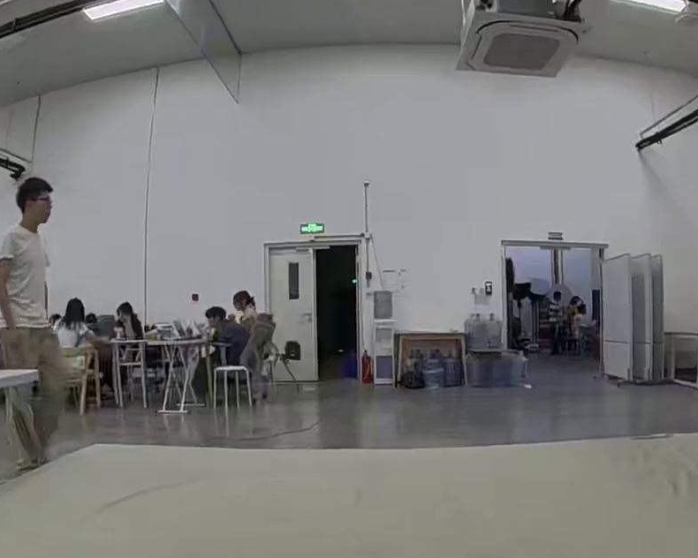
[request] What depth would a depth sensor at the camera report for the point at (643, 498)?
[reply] That's 0.79 m.
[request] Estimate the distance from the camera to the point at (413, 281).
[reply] The camera is 7.40 m from the point at (413, 281).
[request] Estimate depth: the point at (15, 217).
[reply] Roughly 7.77 m.
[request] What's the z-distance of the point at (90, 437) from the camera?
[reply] The camera is 3.68 m from the point at (90, 437).
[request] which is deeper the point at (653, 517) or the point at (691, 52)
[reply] The point at (691, 52) sits farther back.
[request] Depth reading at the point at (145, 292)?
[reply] The depth is 7.56 m.
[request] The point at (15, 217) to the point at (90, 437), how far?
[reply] Approximately 6.11 m.
